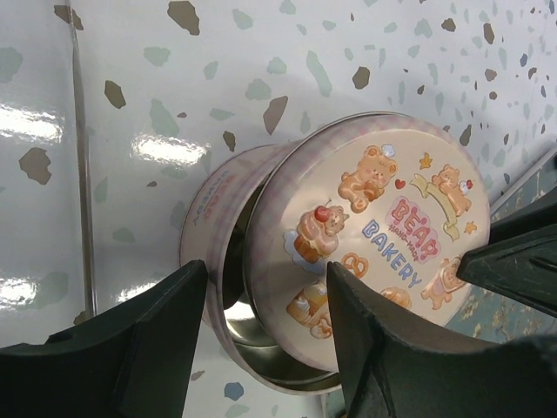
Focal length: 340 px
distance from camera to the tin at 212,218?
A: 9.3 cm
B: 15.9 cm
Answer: B
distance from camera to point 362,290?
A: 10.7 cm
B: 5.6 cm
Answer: A
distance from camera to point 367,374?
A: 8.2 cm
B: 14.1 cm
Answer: A
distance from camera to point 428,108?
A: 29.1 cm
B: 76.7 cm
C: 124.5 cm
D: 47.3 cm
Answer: A
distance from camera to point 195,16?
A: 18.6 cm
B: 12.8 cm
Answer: A
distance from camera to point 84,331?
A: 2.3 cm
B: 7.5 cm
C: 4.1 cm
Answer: B
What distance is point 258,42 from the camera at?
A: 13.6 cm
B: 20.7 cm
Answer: B
